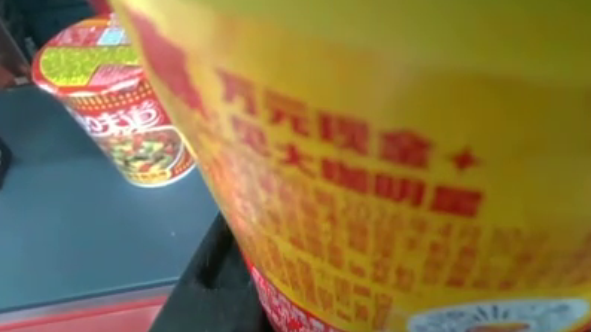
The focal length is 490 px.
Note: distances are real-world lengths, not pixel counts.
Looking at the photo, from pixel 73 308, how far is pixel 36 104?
225 millimetres

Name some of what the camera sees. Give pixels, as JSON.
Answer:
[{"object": "held chip can", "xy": [447, 118]}]

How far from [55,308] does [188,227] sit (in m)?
0.095

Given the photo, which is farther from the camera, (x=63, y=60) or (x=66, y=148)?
(x=66, y=148)

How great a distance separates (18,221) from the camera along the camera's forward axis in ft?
1.259

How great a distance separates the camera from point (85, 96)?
0.304m

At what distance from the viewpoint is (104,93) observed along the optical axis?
11.86 inches

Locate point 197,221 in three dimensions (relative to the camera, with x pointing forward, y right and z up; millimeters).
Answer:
(359, -69, -39)

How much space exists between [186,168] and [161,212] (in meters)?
0.038

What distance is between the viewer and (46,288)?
0.342 metres

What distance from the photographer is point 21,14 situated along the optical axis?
0.476m

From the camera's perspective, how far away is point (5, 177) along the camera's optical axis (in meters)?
0.415

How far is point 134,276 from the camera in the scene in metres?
0.337

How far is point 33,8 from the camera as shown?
1.584ft

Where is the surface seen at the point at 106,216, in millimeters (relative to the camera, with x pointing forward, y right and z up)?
(375, -136, -37)

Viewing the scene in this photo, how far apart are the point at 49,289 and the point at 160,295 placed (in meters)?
0.075
